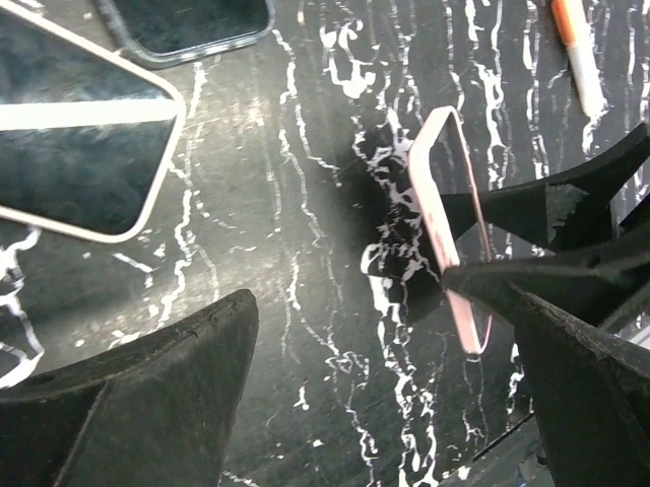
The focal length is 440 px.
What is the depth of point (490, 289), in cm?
23.8
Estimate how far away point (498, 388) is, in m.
0.40
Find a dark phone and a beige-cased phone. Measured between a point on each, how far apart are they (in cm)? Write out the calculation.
Dark phone: at (187, 20), depth ≈ 20.1 cm
Beige-cased phone: at (70, 142), depth ≈ 17.8 cm
Difference in the image plane ≈ 7.2 cm
Depth difference = 20.1 - 17.8 = 2.3 cm
Total distance = sqrt(difference in the image plane^2 + depth difference^2) = sqrt(7.2^2 + 2.3^2) = 7.6 cm
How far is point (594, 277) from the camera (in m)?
0.20
